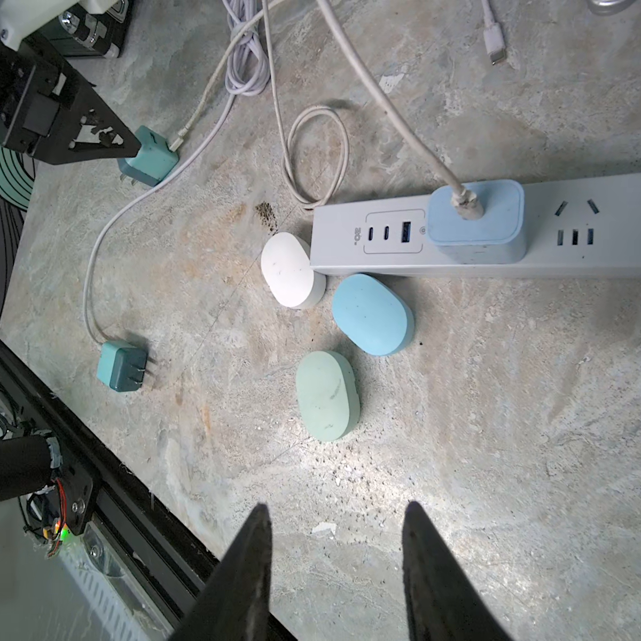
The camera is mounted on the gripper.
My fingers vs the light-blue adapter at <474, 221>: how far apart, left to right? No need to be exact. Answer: Right by 7 centimeters.
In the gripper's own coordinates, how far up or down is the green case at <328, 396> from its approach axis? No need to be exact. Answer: Down by 7 centimeters.
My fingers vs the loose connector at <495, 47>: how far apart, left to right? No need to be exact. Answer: Right by 11 centimeters.
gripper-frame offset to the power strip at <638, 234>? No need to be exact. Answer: Right by 15 centimeters, up by 4 centimeters, forward by 11 centimeters.
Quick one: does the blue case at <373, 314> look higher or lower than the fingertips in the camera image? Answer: Higher.
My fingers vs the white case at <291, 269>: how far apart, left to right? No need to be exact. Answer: Left by 3 centimeters.
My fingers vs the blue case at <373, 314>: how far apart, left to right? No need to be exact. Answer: Right by 3 centimeters.
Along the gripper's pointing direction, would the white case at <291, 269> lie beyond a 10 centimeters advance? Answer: Yep.
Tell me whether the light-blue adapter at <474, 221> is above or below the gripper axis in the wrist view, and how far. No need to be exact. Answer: Up by 5 centimeters.
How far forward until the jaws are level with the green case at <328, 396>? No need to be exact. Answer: 14 centimeters.
